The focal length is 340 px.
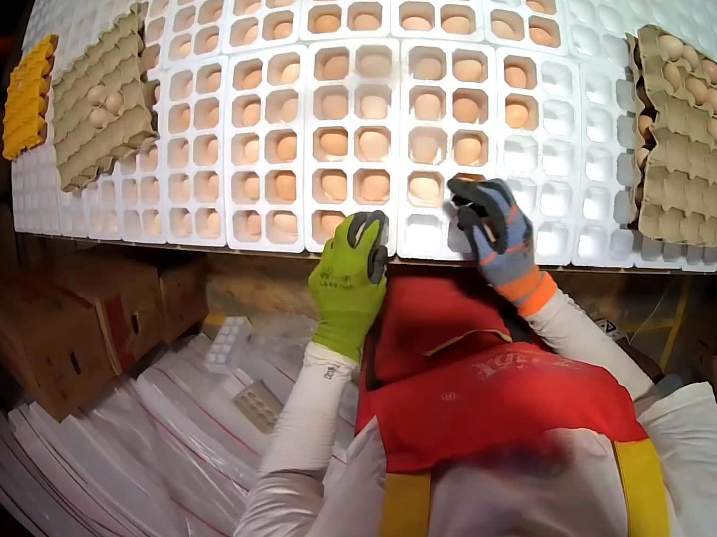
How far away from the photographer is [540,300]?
33.4 cm

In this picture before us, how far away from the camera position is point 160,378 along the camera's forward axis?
127.3 centimetres

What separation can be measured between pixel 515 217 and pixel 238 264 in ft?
4.538

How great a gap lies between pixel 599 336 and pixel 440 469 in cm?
25.0

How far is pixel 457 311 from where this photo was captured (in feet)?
1.632

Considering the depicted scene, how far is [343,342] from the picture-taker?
378 millimetres

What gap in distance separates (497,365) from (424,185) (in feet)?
0.862

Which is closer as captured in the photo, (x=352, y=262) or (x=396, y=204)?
(x=352, y=262)

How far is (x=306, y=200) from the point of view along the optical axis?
0.439 metres

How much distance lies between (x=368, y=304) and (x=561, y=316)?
22.0cm

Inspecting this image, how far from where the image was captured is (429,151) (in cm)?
43.9

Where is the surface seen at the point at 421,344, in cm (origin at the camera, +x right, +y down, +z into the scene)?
(8.3, 10.3, 43.7)

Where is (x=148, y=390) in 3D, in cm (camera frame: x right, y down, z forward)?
(-90.0, 54.2, 116.8)

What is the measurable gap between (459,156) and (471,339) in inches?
9.73

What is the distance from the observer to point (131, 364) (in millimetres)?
1051

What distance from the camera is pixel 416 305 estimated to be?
1.850 ft

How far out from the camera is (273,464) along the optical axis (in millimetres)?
335

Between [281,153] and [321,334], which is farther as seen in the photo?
[281,153]

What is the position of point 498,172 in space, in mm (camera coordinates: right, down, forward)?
(180, -120, 389)

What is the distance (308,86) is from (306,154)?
95 mm
